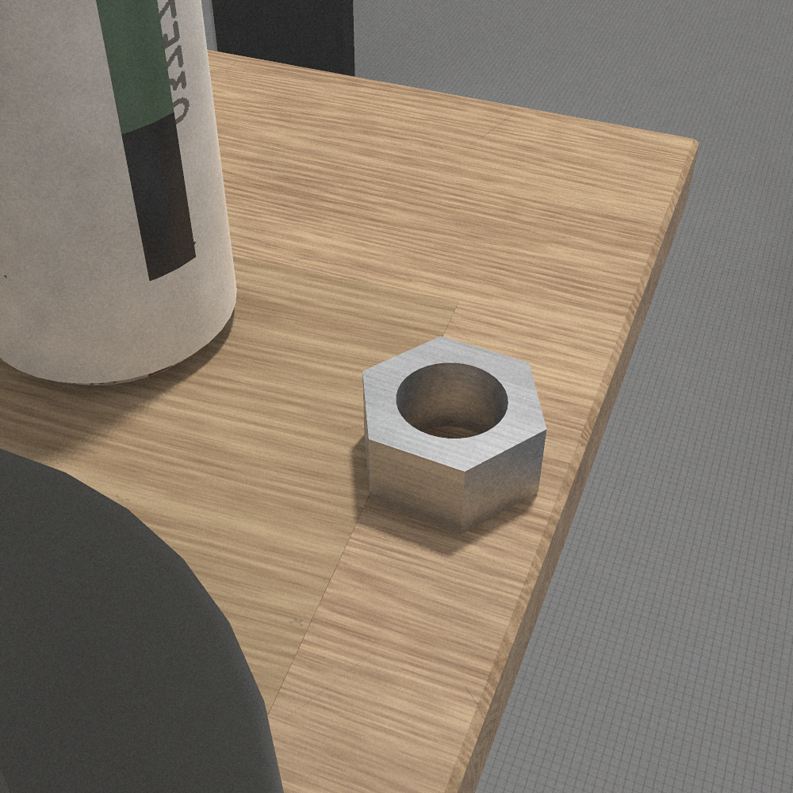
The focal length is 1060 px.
When point column 247, row 635 and point column 733, row 439 are compared by camera distance, the farther is point column 733, row 439.
From the camera's viewpoint, the farther of point column 44, row 773 and the nut at column 452, row 467 is the nut at column 452, row 467.
The 3D distance between point column 44, row 773 and the nut at column 452, row 467 comes to 9.6 cm.
The distance between the lens and point column 77, row 632 is 19.9 cm.
The picture puts point column 116, row 395 at a depth of 26.7 cm.
Straight-line distance, point column 247, row 635 to point column 733, row 439: 148.6 cm.
